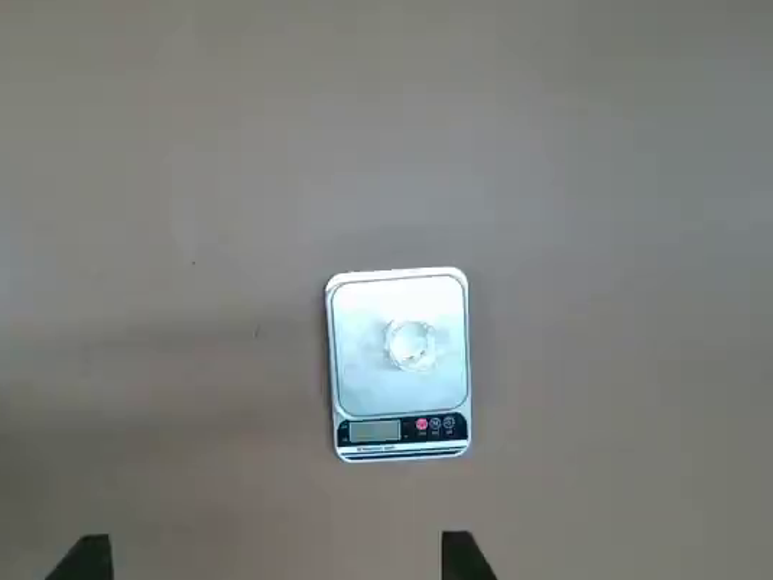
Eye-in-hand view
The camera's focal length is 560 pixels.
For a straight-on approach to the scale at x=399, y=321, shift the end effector 9.5 cm to the right and 2.4 cm up.
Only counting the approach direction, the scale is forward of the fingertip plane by 41.9 cm.
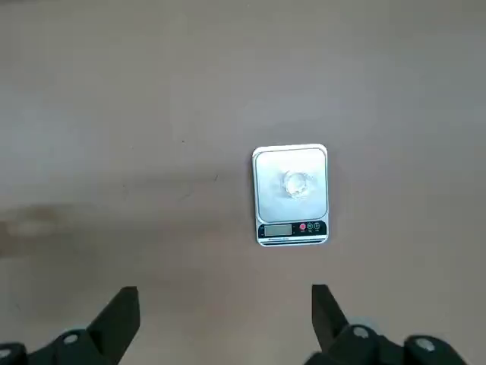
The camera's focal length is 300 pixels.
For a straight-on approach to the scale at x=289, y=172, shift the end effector 9.5 cm to the right and 2.7 cm up.
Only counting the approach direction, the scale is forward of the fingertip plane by 41.8 cm.
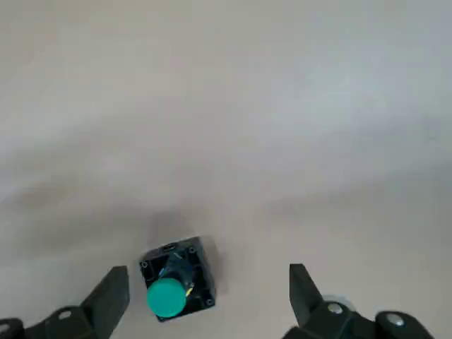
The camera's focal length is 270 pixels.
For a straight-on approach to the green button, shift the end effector 5.1 cm to the left and 8.0 cm down.
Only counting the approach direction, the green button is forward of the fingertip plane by 10.3 cm.
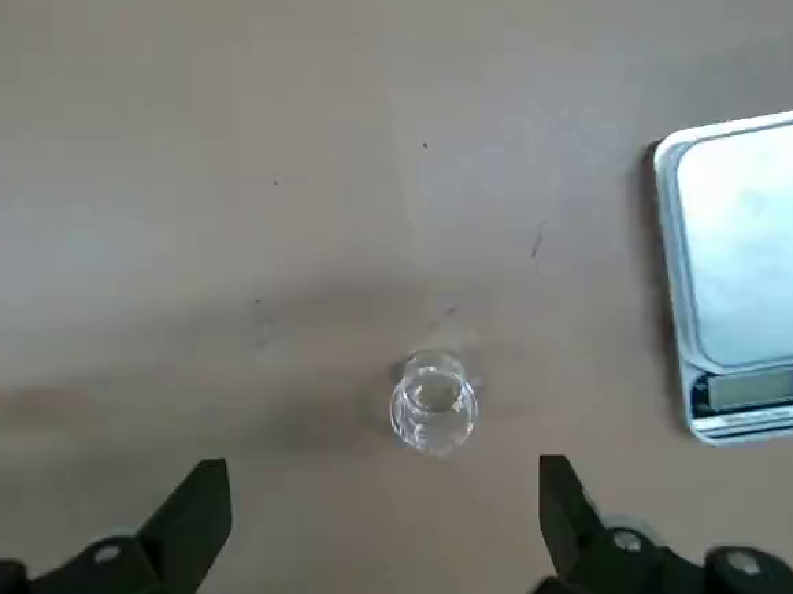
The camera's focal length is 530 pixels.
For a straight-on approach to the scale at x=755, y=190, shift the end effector 20.9 cm to the right and 8.6 cm up.
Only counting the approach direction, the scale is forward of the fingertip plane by 17.0 cm.
